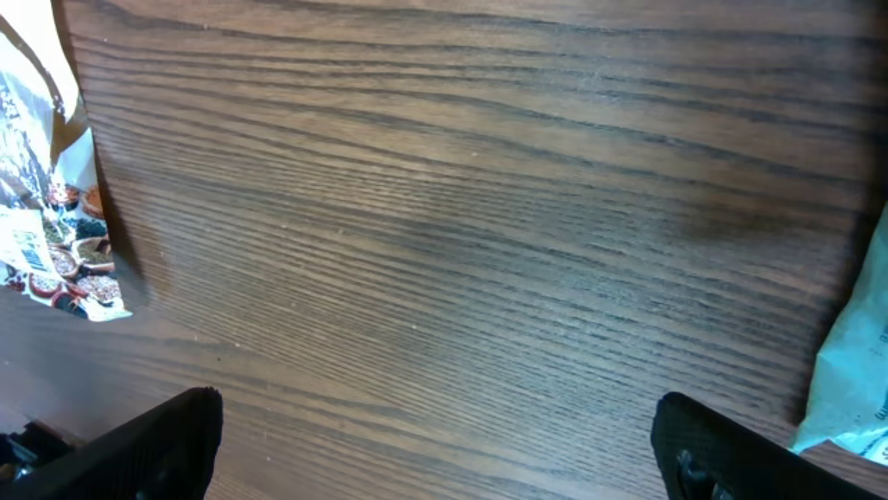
### The packet at (57, 257) sideways from the fingers: how far?
(A) 185 mm to the left
(B) 185 mm to the right
(A)

### Determine if the end effector, advanced 200 mm along its pointing direction, would still be short of the packet at (57, 257).
(A) No
(B) Yes
(A)

